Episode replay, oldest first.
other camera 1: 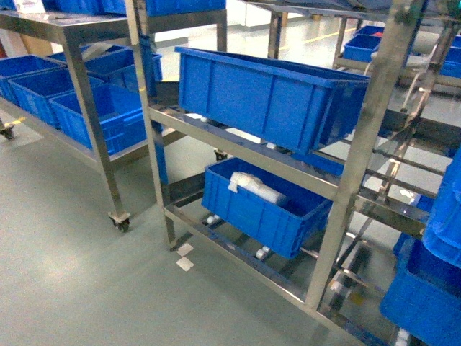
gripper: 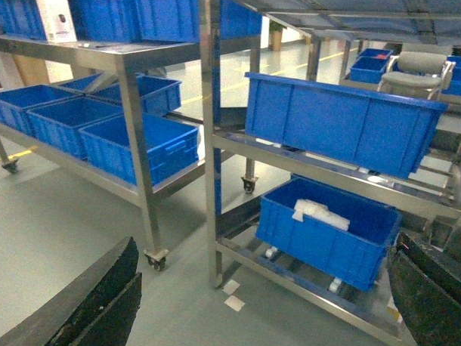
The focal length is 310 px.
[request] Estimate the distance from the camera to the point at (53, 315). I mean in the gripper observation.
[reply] That's 6.7 cm.
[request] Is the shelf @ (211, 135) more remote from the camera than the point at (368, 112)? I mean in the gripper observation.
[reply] yep
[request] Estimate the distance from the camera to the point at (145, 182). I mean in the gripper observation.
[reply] Looks like 111.6 cm.
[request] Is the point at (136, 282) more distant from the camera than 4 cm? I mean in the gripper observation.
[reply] yep
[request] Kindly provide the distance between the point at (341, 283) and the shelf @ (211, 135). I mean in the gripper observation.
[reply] Roughly 61.9 cm in a straight line.
